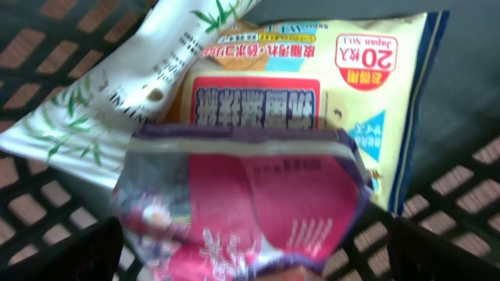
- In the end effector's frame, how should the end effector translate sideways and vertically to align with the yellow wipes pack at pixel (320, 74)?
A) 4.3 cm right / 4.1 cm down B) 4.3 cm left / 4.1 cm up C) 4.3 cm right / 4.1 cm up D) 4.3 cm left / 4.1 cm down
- C) 4.3 cm right / 4.1 cm up
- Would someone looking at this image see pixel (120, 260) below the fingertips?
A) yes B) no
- A) yes
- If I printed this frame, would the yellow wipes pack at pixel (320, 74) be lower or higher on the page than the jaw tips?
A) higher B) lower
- A) higher
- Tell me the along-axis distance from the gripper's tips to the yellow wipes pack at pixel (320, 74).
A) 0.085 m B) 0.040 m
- A) 0.085 m
